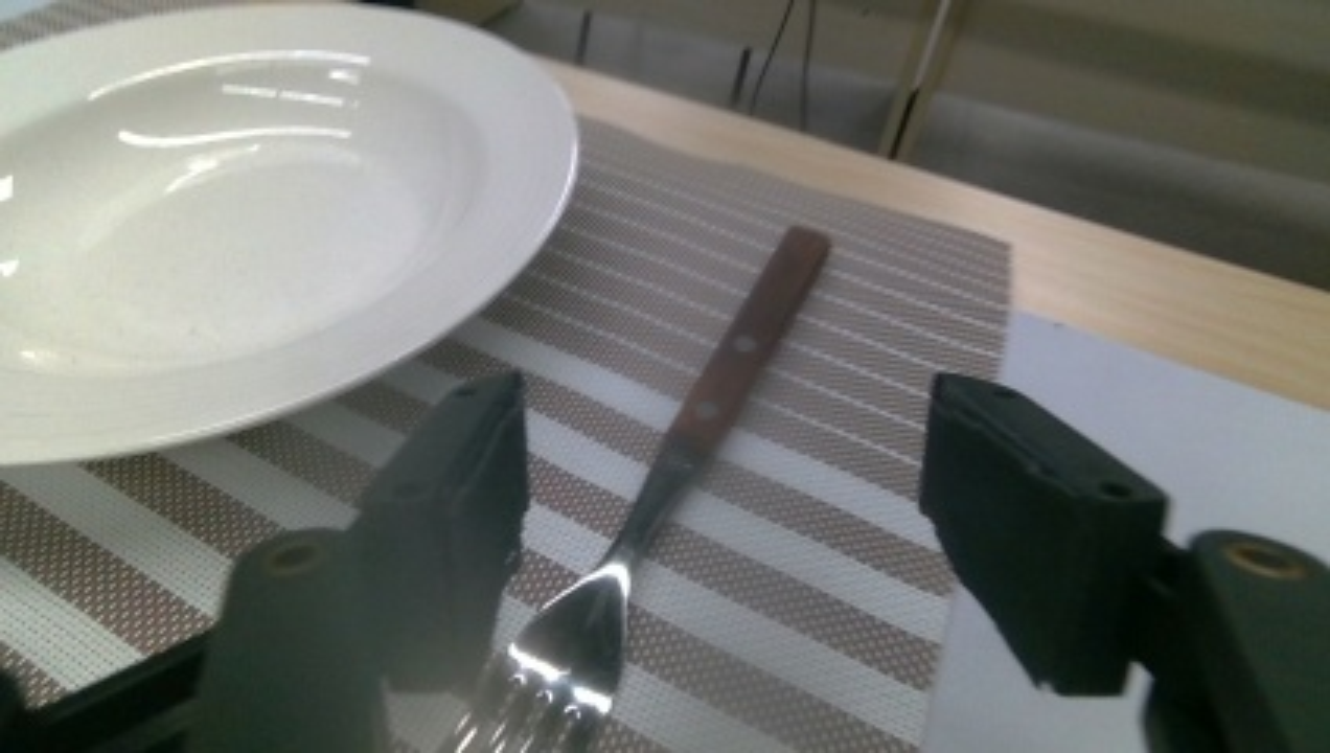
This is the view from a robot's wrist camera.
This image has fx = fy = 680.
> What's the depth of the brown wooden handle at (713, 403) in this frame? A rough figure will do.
19 cm
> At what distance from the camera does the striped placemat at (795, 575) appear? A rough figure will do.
16 cm
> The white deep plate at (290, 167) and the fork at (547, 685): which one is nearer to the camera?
the fork
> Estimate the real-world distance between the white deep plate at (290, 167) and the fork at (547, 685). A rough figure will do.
20 cm
